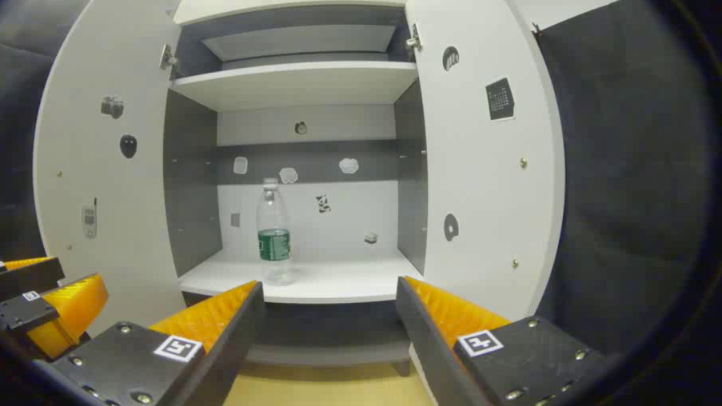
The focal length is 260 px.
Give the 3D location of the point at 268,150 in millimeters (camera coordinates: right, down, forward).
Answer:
(-244, -155, 632)

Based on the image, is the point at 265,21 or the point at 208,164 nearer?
the point at 265,21

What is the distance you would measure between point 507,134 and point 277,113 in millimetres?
588

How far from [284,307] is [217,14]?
873 mm

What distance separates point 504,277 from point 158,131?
55.0 centimetres

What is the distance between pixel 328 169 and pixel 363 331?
0.513 meters

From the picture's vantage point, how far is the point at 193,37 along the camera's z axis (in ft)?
1.173

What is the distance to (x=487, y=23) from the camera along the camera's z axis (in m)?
0.181

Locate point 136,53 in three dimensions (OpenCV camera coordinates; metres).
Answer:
(-0.328, -0.245, 0.201)

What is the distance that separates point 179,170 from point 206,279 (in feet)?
0.856

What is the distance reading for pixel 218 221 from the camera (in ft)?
2.035

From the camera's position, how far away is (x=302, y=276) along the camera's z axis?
510mm

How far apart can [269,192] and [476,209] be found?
38.4 cm

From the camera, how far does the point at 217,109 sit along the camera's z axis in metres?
0.567

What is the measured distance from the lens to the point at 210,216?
57.1cm

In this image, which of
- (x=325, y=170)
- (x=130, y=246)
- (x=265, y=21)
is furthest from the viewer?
(x=325, y=170)

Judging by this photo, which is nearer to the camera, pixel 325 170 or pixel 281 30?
pixel 281 30

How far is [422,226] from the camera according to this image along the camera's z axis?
529mm

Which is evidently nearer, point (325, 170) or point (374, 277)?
point (374, 277)

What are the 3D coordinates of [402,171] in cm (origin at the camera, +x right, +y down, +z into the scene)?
(10.8, -9.0, 64.8)

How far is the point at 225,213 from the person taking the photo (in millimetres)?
633

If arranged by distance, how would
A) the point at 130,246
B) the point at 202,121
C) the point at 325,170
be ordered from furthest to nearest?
the point at 325,170 → the point at 202,121 → the point at 130,246

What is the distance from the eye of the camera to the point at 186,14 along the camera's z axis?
11.25 inches
